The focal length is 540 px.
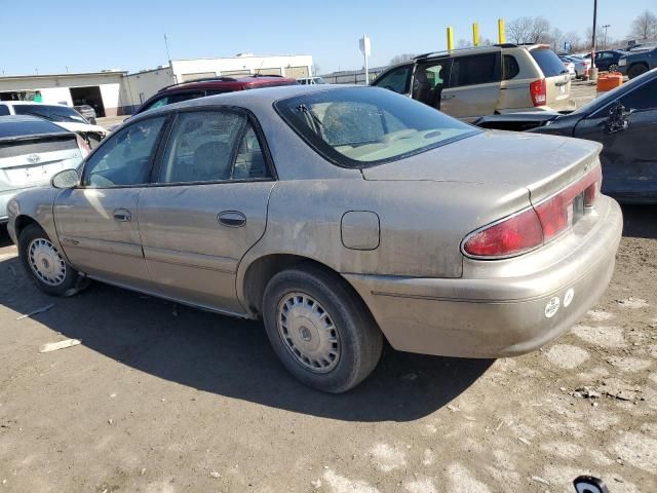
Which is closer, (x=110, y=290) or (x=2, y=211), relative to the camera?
(x=110, y=290)

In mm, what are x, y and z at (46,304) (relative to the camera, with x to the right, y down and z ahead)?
(-2505, 516, 4801)

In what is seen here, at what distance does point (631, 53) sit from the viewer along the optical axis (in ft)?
79.3

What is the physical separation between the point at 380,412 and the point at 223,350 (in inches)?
51.3

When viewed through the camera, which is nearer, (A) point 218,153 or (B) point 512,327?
(B) point 512,327

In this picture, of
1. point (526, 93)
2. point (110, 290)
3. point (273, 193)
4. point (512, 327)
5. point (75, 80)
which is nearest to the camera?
point (512, 327)

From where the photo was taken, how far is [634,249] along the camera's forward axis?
183 inches

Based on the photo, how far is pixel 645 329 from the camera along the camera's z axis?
331 centimetres

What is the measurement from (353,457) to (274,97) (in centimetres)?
201

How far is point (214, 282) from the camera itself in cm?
328

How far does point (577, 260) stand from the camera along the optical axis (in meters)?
2.46

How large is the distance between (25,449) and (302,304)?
1.62m

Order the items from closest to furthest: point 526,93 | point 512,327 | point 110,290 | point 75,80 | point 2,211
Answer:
1. point 512,327
2. point 110,290
3. point 2,211
4. point 526,93
5. point 75,80

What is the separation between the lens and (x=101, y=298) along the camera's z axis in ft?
15.8

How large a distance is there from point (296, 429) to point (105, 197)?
224 cm

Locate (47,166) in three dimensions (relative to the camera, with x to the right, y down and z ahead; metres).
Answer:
(-3.44, -0.97, 6.61)

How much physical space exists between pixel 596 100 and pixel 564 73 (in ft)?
14.5

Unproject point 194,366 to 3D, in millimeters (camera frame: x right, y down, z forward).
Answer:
(-862, 770, 3477)

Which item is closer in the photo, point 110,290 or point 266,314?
point 266,314

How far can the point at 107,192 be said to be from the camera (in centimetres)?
388

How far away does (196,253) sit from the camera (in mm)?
3258

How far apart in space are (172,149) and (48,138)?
12.9ft

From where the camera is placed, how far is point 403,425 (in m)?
2.68
